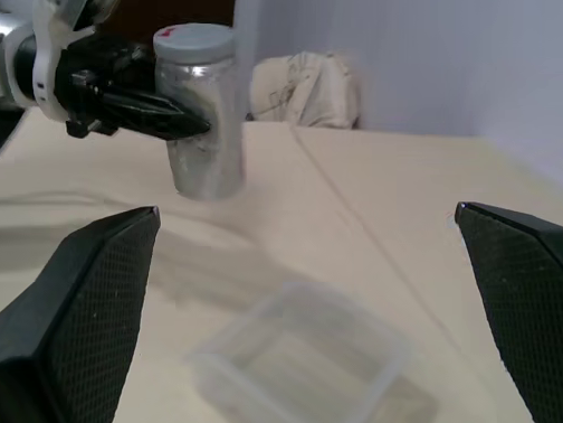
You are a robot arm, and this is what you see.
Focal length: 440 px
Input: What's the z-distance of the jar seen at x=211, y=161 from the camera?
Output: 33.9 cm from the camera.
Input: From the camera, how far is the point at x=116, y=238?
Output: About 7.9 cm.
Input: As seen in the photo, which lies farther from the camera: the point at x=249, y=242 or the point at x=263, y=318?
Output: The point at x=249, y=242 is the more distant one.
